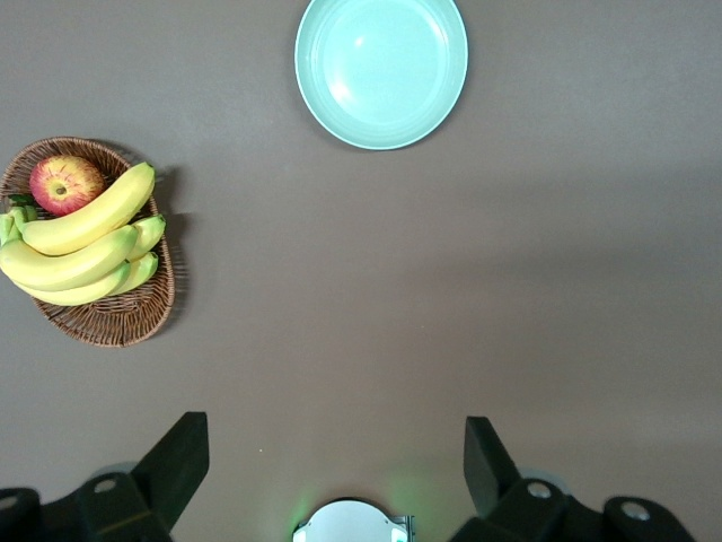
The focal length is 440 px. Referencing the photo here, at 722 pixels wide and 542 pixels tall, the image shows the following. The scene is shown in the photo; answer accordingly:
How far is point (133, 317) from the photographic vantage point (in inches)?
23.89

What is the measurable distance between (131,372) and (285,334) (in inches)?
9.64

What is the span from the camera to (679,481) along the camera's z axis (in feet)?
2.26

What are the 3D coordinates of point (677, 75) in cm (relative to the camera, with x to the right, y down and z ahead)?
(37.5, -24.0, 52.0)

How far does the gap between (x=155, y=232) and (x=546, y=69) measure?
511 millimetres

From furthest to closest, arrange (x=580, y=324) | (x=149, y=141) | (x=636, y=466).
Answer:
(x=636, y=466), (x=580, y=324), (x=149, y=141)

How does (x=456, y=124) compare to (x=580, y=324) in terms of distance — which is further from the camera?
(x=580, y=324)

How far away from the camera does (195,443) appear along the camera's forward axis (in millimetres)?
140

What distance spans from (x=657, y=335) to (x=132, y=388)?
2.542ft

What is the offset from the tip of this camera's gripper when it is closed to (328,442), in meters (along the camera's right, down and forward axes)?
(-0.045, 0.196, 0.515)

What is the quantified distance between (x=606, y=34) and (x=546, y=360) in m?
0.42

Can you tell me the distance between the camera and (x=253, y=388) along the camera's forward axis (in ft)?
2.15

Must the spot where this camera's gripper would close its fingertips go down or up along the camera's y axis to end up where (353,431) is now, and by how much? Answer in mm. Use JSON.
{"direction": "down", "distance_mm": 178}

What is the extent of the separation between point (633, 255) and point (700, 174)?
0.13 m

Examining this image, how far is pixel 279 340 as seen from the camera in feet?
2.07

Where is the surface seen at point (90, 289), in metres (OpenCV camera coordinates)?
(-0.329, 0.017, 0.522)

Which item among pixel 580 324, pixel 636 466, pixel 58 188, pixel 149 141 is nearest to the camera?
pixel 58 188

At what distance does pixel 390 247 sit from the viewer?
23.08 inches

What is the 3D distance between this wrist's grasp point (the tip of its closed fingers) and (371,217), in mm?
434

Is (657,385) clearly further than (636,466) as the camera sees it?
No

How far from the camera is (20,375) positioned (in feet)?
2.15

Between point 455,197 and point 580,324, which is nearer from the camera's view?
point 455,197

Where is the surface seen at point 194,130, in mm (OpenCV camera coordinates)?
(-213, -183, 546)

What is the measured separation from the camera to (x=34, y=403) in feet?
2.20

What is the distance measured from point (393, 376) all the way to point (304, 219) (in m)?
0.26

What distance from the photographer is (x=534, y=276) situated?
0.59m

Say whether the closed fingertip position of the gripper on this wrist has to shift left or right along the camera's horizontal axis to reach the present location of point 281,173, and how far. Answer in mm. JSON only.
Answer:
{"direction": "left", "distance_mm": 96}
